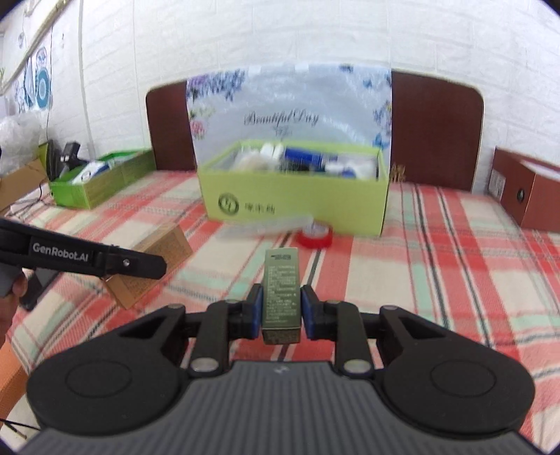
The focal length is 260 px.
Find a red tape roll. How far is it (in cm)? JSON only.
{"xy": [315, 236], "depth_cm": 33.4}
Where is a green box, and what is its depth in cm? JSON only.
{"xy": [350, 204], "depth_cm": 33.4}
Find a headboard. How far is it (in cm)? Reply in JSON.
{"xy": [436, 114], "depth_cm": 42.7}
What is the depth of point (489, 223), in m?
0.348
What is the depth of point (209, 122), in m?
0.587
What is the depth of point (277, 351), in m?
0.211
